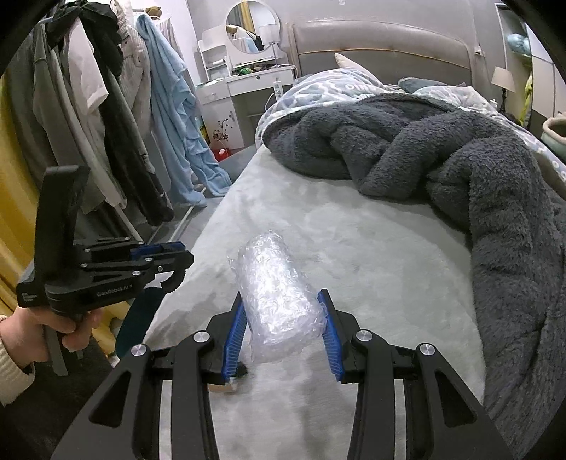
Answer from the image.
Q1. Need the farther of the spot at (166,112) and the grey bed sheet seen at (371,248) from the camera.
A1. spot at (166,112)

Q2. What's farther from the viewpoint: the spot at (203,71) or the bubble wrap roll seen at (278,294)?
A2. spot at (203,71)

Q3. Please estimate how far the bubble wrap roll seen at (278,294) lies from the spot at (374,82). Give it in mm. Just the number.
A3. 1280

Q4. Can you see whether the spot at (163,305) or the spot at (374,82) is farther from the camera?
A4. spot at (374,82)

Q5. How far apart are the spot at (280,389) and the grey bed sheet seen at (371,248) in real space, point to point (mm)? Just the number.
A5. 190

